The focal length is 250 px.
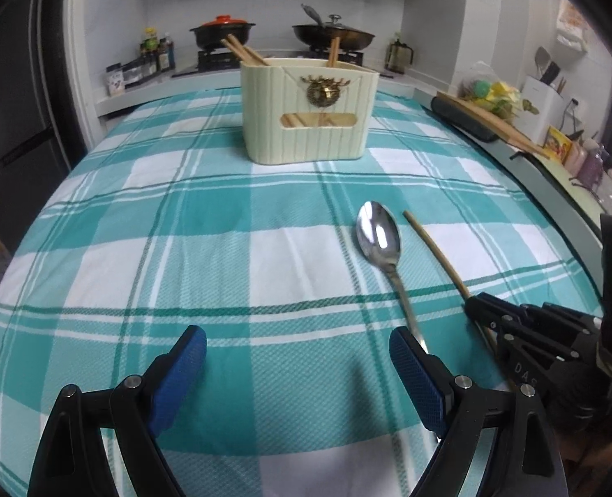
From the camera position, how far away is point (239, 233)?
0.213 meters

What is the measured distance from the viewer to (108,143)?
36.8 cm

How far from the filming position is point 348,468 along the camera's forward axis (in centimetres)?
9.8

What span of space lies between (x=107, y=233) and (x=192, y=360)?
7.76 inches

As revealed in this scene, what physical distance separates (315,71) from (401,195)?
0.556 ft

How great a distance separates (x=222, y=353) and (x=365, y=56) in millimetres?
1416

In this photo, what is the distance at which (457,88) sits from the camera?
715 millimetres

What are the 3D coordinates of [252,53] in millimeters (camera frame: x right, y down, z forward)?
(-72, -277, 273)

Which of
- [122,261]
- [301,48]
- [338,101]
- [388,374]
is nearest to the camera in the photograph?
[388,374]

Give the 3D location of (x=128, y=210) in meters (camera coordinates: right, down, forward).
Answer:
(-0.193, -0.044, 0.226)

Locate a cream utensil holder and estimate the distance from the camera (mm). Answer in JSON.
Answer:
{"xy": [309, 111], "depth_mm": 257}

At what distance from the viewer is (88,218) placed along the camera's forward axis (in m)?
0.214

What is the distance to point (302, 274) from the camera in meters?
0.188

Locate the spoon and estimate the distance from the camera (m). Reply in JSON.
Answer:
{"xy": [381, 239], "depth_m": 0.201}

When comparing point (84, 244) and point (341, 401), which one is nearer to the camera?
point (341, 401)

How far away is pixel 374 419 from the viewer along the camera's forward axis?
119 millimetres

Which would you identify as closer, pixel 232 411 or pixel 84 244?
pixel 232 411

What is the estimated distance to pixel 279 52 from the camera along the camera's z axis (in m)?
0.941

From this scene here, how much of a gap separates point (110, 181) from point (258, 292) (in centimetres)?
28.3
